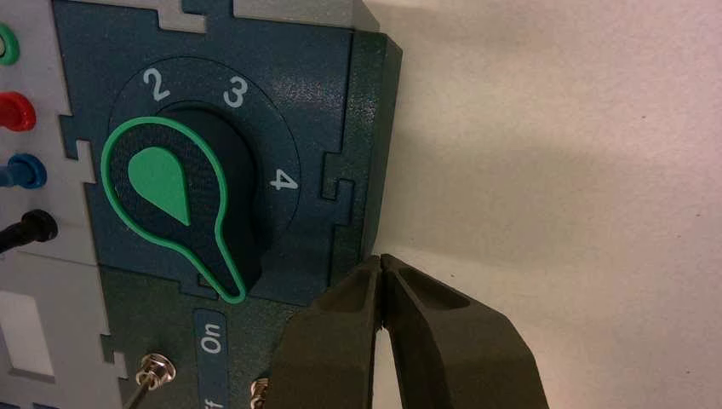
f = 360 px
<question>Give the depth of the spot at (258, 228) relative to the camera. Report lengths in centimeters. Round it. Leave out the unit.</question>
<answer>14</answer>
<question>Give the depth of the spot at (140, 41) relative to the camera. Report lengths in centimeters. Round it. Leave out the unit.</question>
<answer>12</answer>
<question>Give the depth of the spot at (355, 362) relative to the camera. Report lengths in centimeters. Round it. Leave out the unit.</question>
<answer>7</answer>
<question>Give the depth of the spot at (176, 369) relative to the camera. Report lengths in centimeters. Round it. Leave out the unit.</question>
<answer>17</answer>
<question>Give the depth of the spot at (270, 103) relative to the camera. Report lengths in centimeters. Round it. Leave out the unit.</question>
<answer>12</answer>
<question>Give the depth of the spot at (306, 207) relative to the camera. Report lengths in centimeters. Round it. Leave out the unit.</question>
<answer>13</answer>
